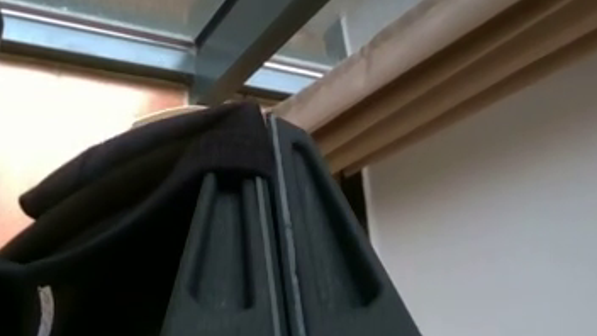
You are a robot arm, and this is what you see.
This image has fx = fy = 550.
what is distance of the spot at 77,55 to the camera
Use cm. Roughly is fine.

It's about 123 centimetres away.

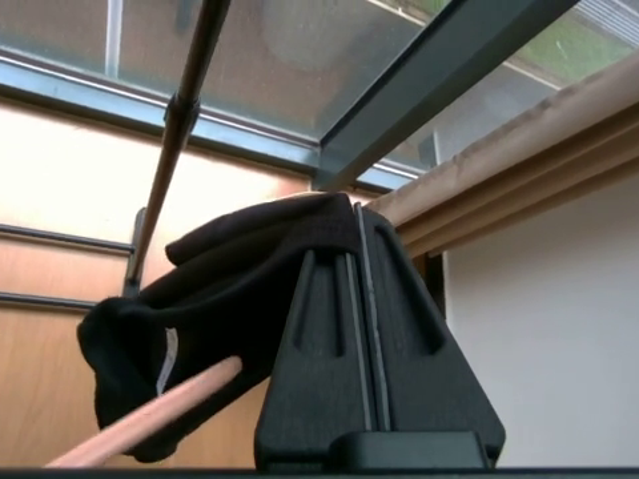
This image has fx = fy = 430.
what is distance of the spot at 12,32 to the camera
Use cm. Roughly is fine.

It's about 104 centimetres away.

